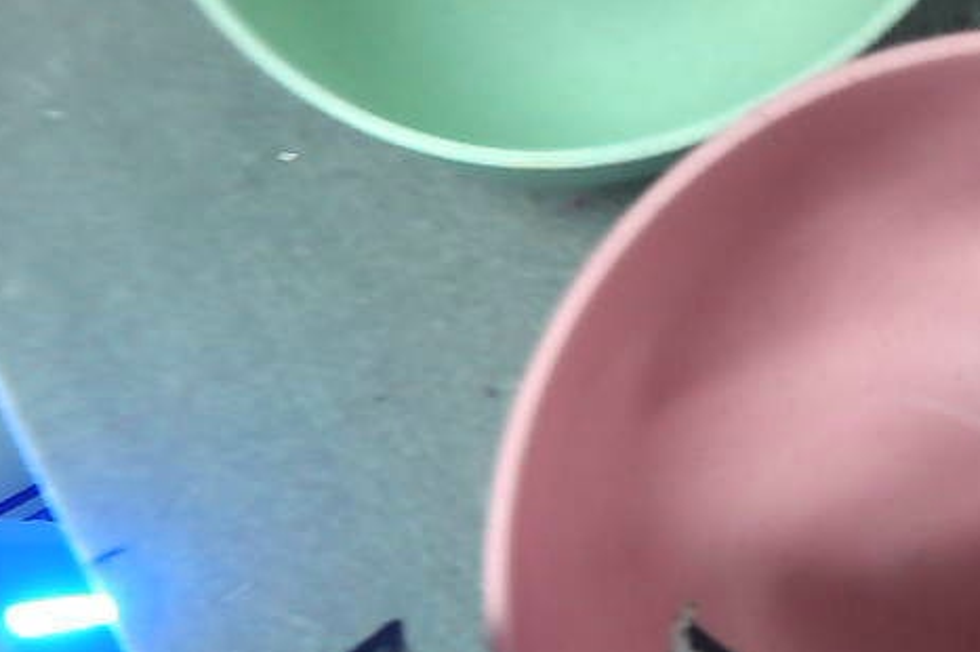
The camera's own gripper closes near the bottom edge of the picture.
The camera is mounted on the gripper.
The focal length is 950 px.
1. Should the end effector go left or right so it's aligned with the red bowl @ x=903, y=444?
right
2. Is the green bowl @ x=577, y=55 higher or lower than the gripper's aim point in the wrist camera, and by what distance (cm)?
up: 8.0
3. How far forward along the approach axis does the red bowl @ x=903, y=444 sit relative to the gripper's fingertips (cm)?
7.2
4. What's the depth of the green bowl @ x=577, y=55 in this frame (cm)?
20.9
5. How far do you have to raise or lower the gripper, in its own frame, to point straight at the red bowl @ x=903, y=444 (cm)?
up: 0.3
